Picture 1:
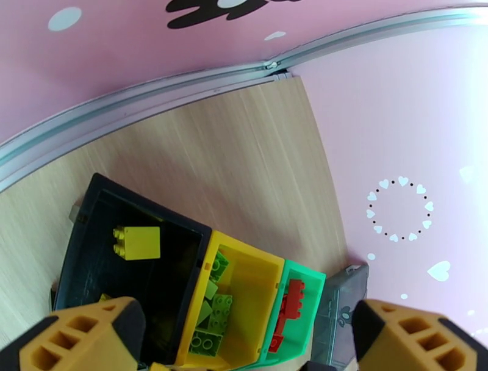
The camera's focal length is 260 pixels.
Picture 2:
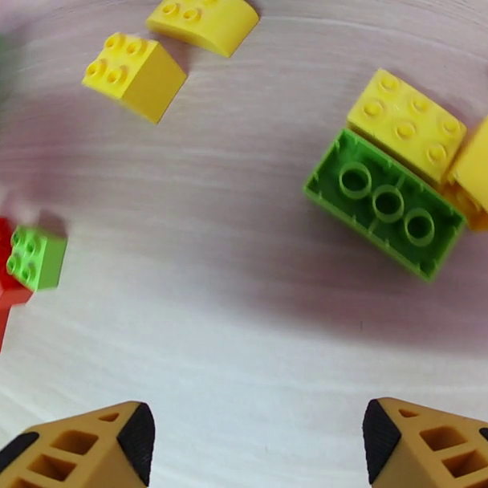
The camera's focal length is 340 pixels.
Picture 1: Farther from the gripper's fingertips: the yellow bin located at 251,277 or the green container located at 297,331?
the green container
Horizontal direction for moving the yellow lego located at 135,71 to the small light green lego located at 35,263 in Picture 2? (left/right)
left
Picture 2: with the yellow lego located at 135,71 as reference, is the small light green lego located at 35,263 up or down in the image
down
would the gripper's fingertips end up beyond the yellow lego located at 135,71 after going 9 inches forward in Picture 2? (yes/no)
yes
